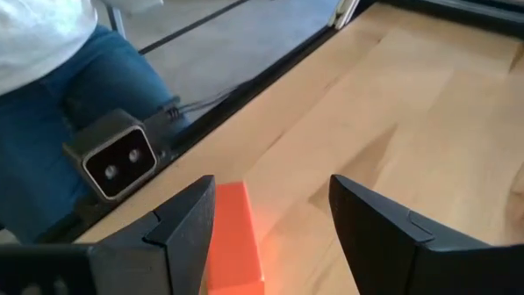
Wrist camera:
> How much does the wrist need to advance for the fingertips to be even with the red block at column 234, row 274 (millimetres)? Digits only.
15
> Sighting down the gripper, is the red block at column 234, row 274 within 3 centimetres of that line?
No.
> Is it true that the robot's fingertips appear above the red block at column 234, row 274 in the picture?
Yes.
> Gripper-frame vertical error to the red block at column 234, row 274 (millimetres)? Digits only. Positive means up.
-61
